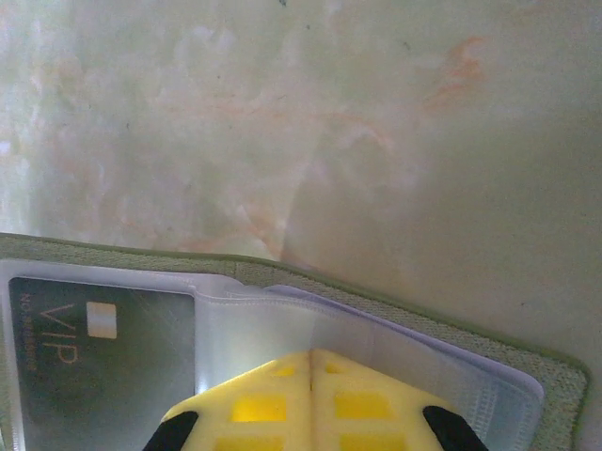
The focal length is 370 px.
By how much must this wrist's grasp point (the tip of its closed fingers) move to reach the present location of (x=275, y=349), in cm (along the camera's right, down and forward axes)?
(-1.0, -0.3, 0.7)

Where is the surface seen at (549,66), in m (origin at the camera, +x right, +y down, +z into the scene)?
(0.044, -0.029, 0.065)

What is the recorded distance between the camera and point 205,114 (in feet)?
0.376

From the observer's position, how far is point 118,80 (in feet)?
0.455

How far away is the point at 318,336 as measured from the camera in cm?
9.5

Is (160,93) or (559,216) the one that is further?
(160,93)

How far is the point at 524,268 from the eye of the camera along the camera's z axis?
2.82 inches

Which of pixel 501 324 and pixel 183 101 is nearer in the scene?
pixel 501 324

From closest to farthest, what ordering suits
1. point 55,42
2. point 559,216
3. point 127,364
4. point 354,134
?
point 559,216
point 354,134
point 127,364
point 55,42

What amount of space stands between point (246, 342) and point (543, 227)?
0.077 m

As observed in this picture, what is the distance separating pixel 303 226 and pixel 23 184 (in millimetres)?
188

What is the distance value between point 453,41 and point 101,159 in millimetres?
141

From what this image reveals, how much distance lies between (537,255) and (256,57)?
8.4 cm

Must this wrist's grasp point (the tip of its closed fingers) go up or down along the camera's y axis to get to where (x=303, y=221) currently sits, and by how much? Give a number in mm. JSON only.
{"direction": "up", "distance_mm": 38}

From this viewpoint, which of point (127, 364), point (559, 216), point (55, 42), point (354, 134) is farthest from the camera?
point (55, 42)

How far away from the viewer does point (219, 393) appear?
7.0 cm

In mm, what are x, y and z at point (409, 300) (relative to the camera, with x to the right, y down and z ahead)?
(25, 17, 86)

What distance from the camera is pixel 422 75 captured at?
77 mm

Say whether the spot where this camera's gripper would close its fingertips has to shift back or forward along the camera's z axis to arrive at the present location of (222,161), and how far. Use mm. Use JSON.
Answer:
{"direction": "forward", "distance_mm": 21}

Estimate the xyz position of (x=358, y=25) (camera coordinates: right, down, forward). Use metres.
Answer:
(0.013, -0.046, 0.083)

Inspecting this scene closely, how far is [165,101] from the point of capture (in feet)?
0.410

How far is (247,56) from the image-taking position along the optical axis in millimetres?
102

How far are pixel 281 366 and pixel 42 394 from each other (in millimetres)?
86

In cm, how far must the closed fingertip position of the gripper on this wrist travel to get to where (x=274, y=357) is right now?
1.2

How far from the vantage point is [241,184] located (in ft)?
0.362
